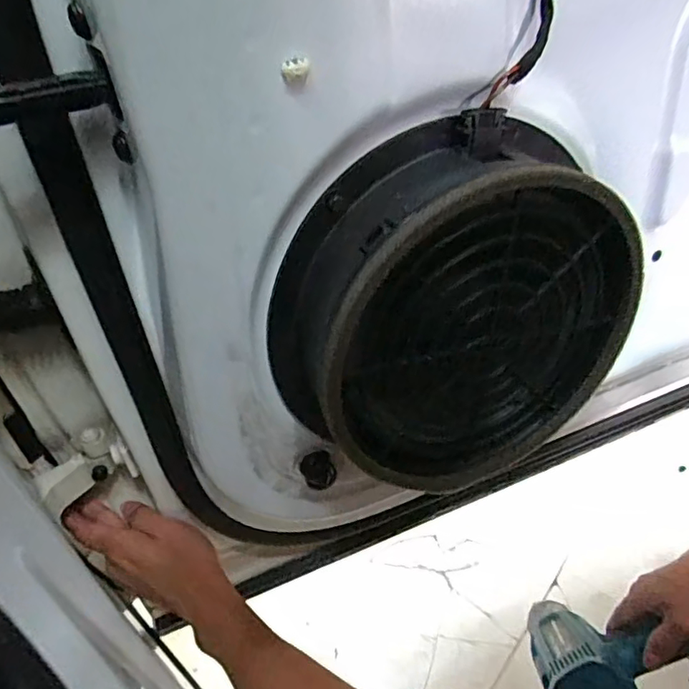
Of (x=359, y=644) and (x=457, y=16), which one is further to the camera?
(x=359, y=644)

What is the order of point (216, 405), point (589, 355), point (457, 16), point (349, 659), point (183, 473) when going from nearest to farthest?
point (457, 16) < point (216, 405) < point (589, 355) < point (183, 473) < point (349, 659)

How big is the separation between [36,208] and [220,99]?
12.6cm

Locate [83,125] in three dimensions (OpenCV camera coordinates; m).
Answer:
(-0.122, -0.102, 0.257)

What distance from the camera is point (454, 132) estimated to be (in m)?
0.281

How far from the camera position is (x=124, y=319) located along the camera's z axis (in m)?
0.321

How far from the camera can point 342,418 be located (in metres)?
0.297

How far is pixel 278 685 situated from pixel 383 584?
0.524 metres

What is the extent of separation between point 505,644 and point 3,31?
0.859 m

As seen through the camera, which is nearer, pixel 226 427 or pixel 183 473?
pixel 226 427

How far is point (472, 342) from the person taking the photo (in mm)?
307

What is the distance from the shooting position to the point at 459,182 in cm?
26.0

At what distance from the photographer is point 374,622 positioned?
2.665ft

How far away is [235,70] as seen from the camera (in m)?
0.222

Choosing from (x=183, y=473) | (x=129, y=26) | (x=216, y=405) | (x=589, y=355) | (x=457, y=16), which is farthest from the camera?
(x=183, y=473)

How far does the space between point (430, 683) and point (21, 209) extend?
2.474 feet

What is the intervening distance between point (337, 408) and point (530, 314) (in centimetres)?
12.4

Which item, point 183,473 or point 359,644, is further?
point 359,644

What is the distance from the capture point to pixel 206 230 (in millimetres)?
257

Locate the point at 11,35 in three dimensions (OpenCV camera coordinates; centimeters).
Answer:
(-14.1, -13.1, 23.3)

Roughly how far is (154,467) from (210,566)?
0.088 m

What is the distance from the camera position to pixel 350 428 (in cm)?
30.3

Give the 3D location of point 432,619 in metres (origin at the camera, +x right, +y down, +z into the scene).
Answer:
(0.128, 0.402, 0.804)
